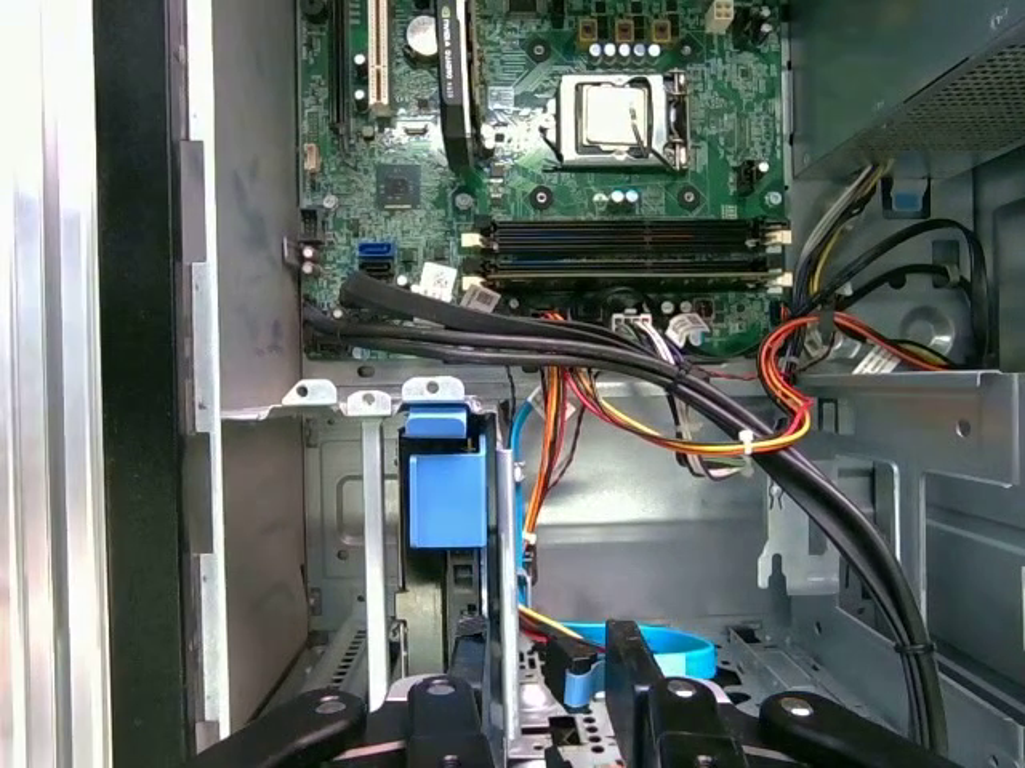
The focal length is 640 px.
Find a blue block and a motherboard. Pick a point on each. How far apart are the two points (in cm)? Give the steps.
Blue block: at (446, 480), depth ~ 17.6 cm
Motherboard: at (510, 156), depth ~ 31.6 cm
Offset across the image ~ 14.4 cm
Depth offset = 31.6 - 17.6 = 14.0 cm
Straight-line distance = sqrt(offset across the image**2 + depth offset**2) = sqrt(14.4**2 + 14.0**2) = 20.1 cm
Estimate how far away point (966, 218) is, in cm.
33.3
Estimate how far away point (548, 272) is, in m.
0.296
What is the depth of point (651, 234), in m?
0.310
